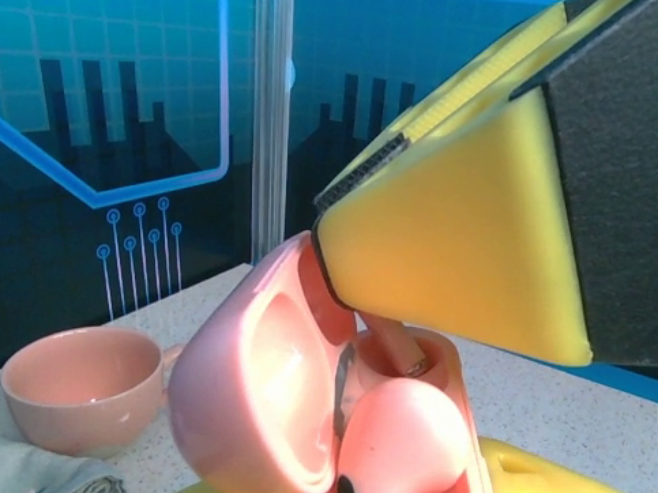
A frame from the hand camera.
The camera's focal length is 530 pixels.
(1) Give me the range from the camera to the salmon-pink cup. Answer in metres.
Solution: 0.477 m.
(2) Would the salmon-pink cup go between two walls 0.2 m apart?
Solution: Yes.
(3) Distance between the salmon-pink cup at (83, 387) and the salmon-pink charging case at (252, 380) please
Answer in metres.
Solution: 0.510 m.
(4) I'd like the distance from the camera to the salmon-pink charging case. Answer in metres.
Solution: 0.050 m.
